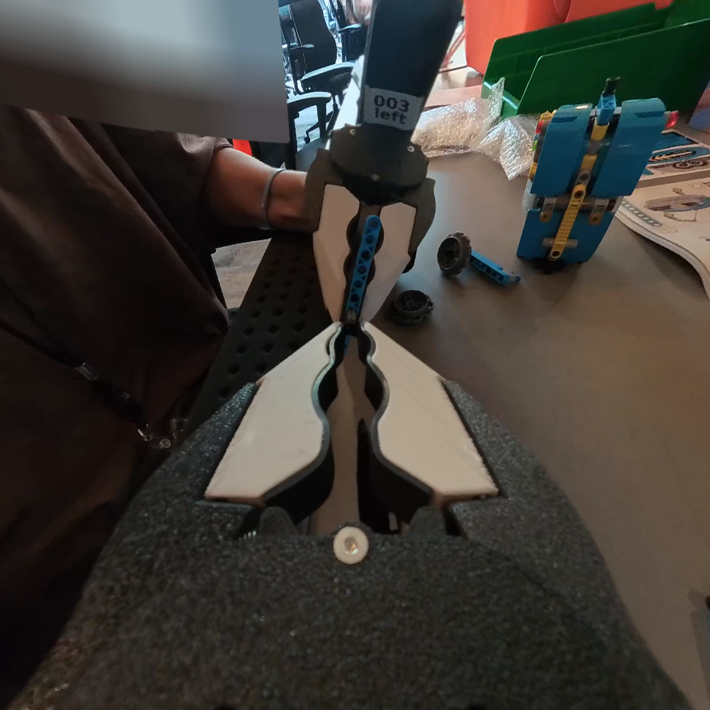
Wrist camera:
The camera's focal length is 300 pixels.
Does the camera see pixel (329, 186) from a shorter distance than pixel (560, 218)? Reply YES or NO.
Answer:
YES
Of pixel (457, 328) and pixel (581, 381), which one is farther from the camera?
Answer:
pixel (457, 328)
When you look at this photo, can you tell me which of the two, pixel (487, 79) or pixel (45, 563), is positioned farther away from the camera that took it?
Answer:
pixel (487, 79)
